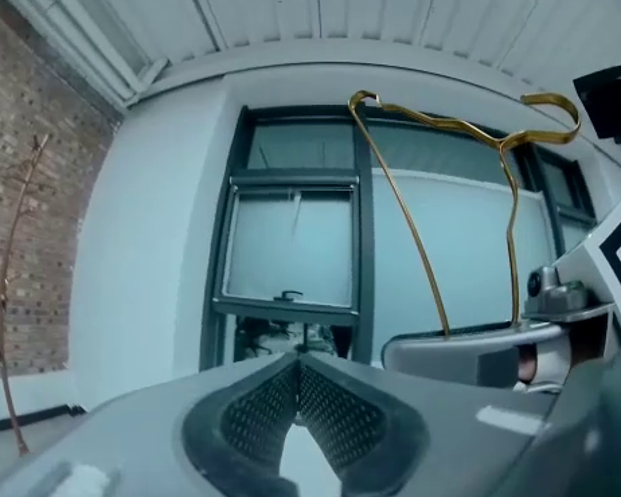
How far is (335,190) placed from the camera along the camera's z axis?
1203 mm

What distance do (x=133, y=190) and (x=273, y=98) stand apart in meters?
1.186

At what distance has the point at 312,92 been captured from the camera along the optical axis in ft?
4.188

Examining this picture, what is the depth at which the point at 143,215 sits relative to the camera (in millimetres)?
945

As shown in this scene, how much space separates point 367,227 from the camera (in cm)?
112.0

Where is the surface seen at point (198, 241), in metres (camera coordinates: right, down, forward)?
(-0.587, -0.043, 0.970)

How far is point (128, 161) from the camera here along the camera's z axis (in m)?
1.075

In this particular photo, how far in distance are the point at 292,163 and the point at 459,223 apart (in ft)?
3.860

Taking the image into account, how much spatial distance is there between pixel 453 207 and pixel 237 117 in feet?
5.288

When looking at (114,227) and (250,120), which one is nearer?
(114,227)

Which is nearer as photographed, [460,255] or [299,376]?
[299,376]

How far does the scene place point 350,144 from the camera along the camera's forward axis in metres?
1.391

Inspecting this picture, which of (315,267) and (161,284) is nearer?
(161,284)

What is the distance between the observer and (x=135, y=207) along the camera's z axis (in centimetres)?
96.9

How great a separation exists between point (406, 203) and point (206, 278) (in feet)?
4.159

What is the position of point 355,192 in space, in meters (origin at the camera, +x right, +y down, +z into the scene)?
(0.271, -0.334, 1.191)

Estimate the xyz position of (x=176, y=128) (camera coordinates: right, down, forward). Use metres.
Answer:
(-0.880, -0.828, 1.090)

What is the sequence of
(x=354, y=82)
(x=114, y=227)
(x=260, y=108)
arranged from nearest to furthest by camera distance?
1. (x=114, y=227)
2. (x=354, y=82)
3. (x=260, y=108)

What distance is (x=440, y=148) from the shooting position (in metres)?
1.356

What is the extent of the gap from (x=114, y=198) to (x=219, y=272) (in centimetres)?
94.7

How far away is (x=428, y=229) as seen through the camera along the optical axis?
3.761ft

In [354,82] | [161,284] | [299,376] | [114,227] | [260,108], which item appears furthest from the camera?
[260,108]

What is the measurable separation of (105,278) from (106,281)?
0.085 ft
